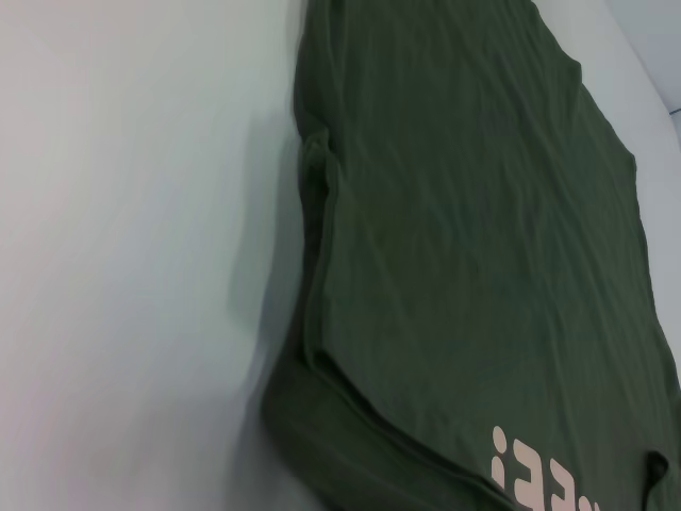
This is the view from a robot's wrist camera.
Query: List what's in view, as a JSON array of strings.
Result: ["dark green fabric garment", "pale pink lettering", "white tabletop"]
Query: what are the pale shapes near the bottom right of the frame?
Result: Lettering on the fabric
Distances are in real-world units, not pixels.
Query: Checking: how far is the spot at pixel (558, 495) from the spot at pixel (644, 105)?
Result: ~80.0 centimeters
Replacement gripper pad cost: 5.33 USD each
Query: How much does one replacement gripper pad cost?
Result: 5.33 USD
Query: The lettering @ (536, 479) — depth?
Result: ~35.1 centimeters
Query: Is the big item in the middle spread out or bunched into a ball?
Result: It's spread out, with some wrinkles and folds along its edges.
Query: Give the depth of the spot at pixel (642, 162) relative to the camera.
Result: ~84.6 centimeters
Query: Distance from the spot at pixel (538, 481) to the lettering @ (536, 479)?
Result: ~0.3 centimeters
